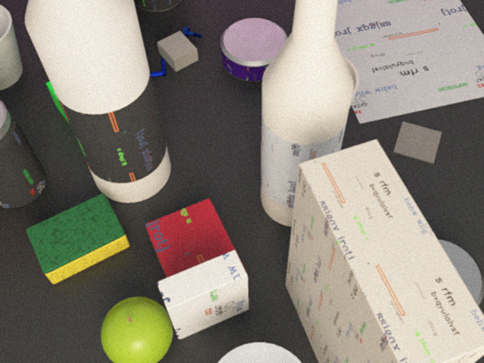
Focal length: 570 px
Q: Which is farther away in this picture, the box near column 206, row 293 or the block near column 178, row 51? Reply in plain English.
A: Looking at the box near column 206, row 293 and the block near column 178, row 51, the one further back is the block.
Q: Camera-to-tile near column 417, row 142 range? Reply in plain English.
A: The estimated depth of the tile near column 417, row 142 from the camera is 0.67 metres.
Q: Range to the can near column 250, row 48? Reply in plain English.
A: In this image, the depth of the can near column 250, row 48 is roughly 0.71 metres.
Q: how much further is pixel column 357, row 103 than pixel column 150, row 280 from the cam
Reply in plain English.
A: The distance from the camera to pixel column 357, row 103 minus the distance to pixel column 150, row 280 comes out to 0.12 metres.
